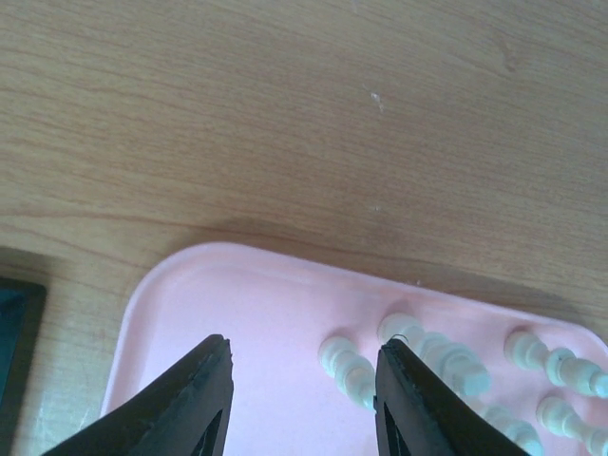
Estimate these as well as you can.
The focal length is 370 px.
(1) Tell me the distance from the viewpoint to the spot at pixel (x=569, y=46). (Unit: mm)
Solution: 178
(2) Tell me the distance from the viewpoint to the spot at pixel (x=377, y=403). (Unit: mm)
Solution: 97
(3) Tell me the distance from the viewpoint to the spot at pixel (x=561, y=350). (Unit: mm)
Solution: 153
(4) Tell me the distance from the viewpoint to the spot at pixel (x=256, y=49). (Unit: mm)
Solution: 150
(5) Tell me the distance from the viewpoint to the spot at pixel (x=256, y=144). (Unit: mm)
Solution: 151
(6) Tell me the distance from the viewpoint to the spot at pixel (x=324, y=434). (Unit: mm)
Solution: 157
